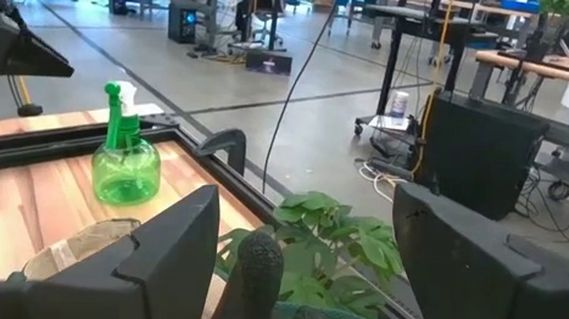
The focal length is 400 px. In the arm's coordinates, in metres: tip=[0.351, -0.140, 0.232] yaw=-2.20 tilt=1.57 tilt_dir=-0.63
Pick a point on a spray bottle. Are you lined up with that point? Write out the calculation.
Spray bottle: at (124, 155)
Spot straight below the gripper: below the picture
Offset right in the picture: about -0.177 m
Offset up in the picture: about 0.359 m
Picture right, in the arm's axes = (cos(yaw), sin(yaw)) = (cos(-2.20), sin(-2.20)) = (-0.589, -0.808)
Picture up, in the arm's axes = (-sin(yaw), cos(yaw)) = (0.808, -0.589)
Move = offset right * picture right + offset up * picture up = -0.177 * (-0.589, -0.808) + 0.359 * (0.808, -0.589) = (0.394, -0.068) m
New position = tip + move = (0.351, -0.140) + (0.394, -0.068) = (0.745, -0.208) m
Distance to move = sqrt(0.394^2 + (-0.068)^2) = 0.400 m
Lined up (within 0.02 m)? 0.400 >= 0.02, so no
